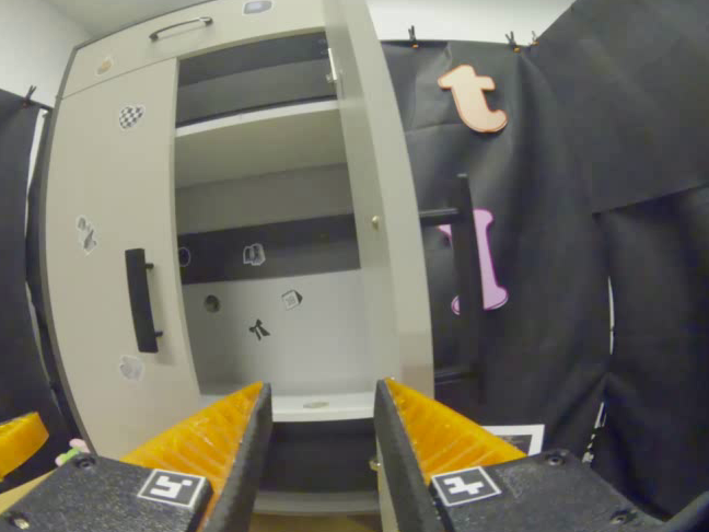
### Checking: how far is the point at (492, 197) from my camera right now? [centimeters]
The point at (492, 197) sits about 91.2 cm away.

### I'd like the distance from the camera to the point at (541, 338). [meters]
It's 0.913 m away.

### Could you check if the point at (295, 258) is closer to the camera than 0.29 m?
no

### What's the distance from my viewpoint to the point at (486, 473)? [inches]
I'd say 2.8 in.

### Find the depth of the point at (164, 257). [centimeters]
39.1 cm from the camera.

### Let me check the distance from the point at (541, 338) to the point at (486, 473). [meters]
Roughly 1.006 m in a straight line.

